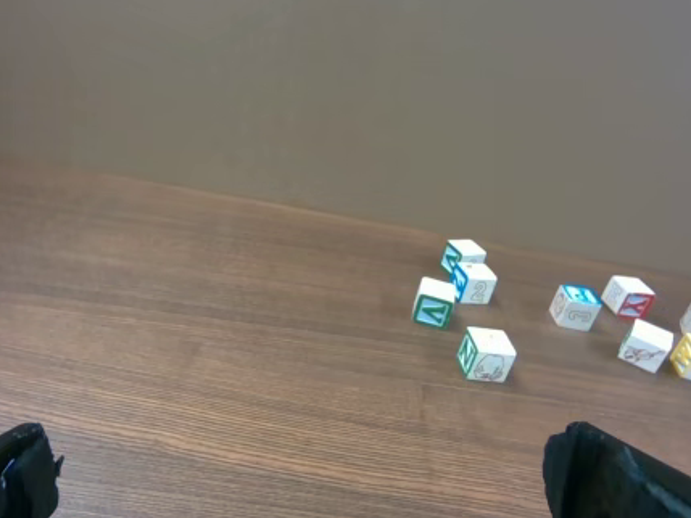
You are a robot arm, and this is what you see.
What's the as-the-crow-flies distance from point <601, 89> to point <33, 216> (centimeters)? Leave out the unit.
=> 58.5
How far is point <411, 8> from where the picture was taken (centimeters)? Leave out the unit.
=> 52.3
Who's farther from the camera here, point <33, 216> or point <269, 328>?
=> point <33, 216>
